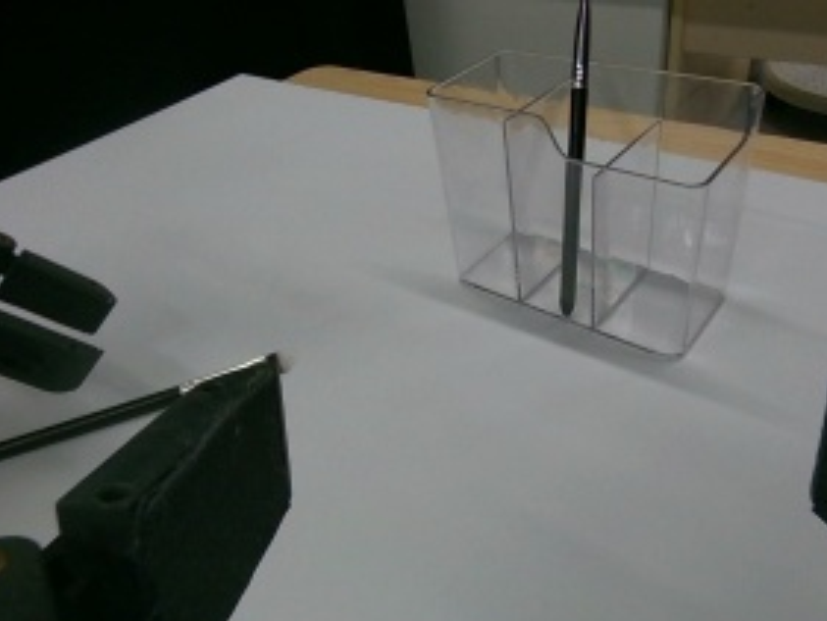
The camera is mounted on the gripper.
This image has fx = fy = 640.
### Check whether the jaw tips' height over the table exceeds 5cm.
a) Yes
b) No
a) Yes

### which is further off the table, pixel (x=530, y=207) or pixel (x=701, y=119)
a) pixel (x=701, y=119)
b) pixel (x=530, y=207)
a) pixel (x=701, y=119)

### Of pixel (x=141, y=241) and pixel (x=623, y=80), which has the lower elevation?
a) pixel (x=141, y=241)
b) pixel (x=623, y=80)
a) pixel (x=141, y=241)

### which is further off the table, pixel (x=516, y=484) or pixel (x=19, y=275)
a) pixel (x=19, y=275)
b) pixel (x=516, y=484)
a) pixel (x=19, y=275)

